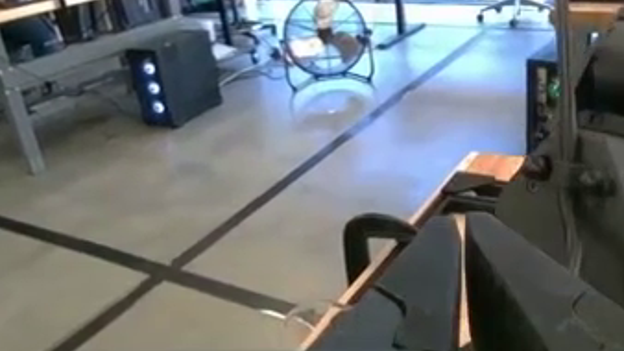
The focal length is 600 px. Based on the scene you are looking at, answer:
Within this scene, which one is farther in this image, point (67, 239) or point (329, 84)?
point (329, 84)

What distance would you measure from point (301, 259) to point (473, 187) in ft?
4.96

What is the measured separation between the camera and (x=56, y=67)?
334.1 cm

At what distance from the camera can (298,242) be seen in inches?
94.45

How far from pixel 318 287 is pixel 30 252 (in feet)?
4.19

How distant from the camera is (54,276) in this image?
246.8cm

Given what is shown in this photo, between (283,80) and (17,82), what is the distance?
1.69m

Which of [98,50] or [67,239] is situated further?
[98,50]

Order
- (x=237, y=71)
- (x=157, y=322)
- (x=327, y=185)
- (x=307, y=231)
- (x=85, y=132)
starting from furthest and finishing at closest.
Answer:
(x=237, y=71), (x=85, y=132), (x=327, y=185), (x=307, y=231), (x=157, y=322)

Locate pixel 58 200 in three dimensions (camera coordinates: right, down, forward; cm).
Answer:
(-118.2, 11.1, 307.2)

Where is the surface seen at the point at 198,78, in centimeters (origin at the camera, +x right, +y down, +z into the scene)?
(-67.5, -59.7, 378.4)

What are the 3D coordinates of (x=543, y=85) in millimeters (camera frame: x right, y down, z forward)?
(1030, -397, 2524)

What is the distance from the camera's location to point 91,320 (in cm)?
217.7

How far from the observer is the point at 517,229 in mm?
240

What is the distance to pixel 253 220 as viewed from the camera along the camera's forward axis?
8.548 ft

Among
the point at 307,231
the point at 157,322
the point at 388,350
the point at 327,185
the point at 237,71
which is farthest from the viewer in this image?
the point at 237,71

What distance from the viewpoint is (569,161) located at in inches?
8.84

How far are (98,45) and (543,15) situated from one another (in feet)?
10.75

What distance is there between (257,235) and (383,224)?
1782mm

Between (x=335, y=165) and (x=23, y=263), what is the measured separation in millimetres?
1357

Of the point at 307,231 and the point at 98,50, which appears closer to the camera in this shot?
the point at 307,231

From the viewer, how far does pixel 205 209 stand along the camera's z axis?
2757 mm

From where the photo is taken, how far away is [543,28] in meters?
4.60
